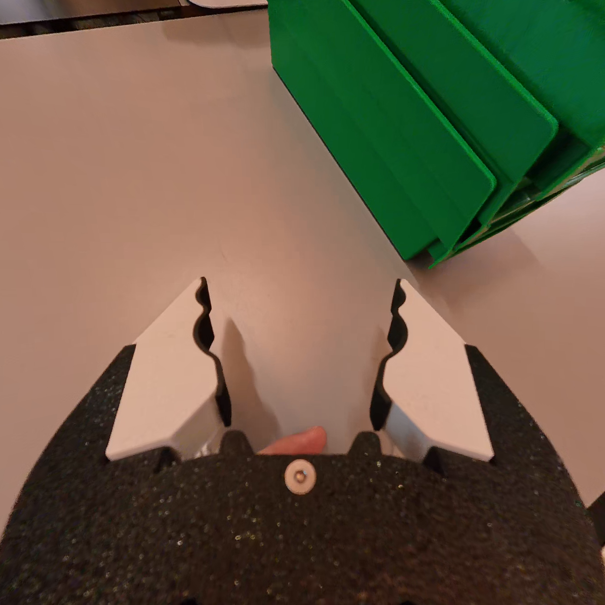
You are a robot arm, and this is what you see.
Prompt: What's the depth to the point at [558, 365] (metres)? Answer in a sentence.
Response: The point at [558, 365] sits 0.21 metres from the camera.

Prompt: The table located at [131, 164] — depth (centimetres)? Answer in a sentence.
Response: The estimated depth of the table located at [131, 164] from the camera is 22 centimetres.

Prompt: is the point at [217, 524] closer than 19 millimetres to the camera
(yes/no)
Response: no

